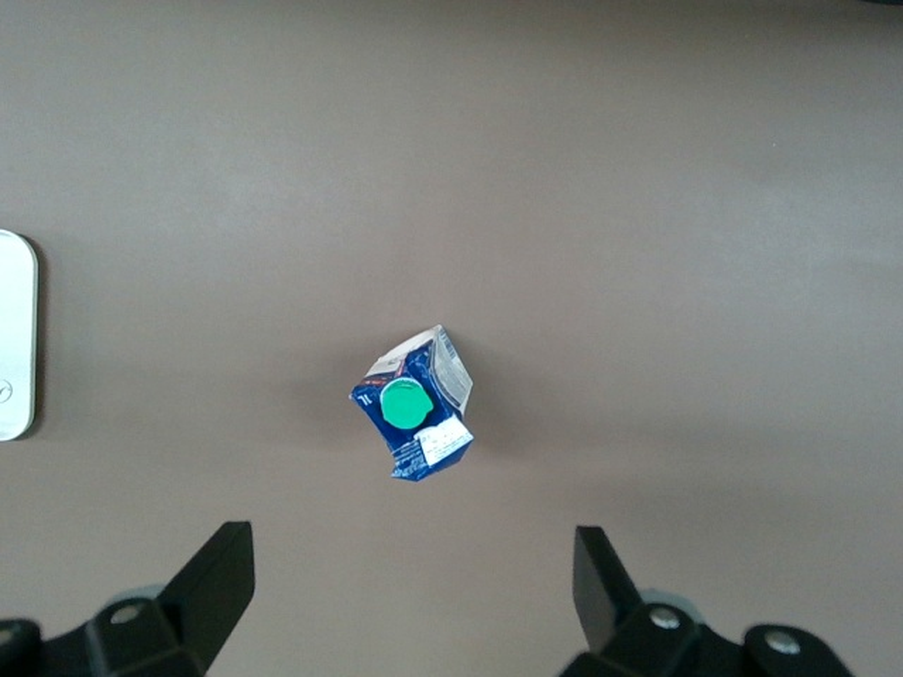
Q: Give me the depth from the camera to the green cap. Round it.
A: 37 centimetres from the camera.
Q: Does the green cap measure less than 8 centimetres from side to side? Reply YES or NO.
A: YES
